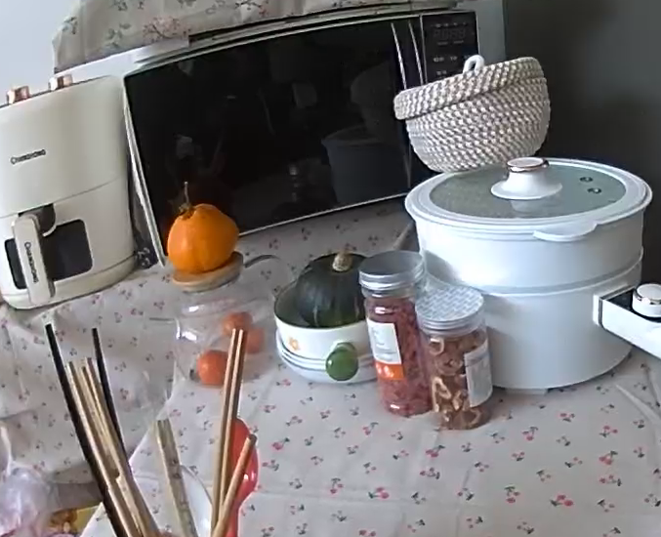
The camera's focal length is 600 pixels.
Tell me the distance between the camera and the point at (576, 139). Approximately 87.3 cm
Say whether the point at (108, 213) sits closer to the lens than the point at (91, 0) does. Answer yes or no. No
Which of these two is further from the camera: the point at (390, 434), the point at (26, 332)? The point at (26, 332)
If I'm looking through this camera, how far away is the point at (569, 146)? Approximately 89.7 cm
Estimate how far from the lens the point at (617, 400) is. Approximately 50.3 cm
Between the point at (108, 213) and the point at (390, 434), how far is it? Approximately 51.8 cm
